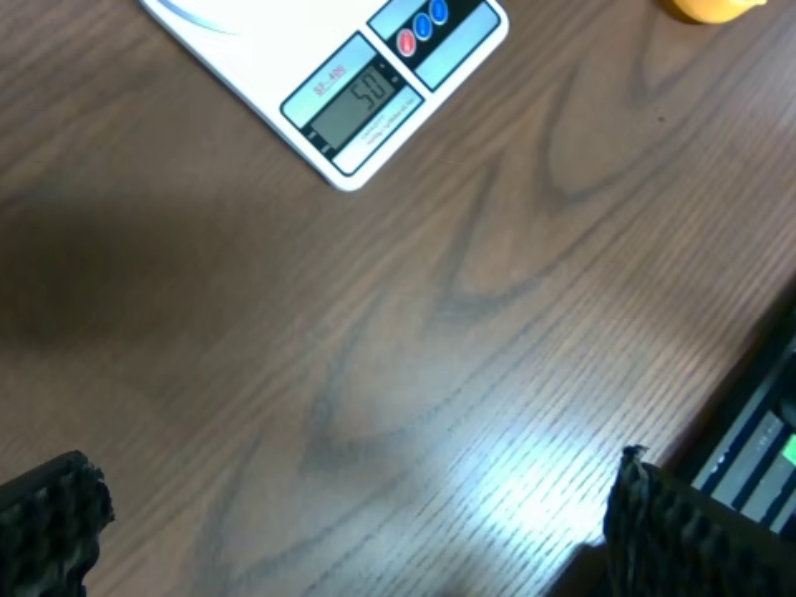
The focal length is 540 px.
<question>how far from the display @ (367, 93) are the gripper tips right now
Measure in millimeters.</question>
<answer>261 mm</answer>
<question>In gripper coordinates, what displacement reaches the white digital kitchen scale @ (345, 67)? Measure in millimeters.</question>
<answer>9 mm to the left, 56 mm up and 262 mm forward</answer>
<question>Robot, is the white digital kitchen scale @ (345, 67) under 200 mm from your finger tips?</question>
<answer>nope</answer>
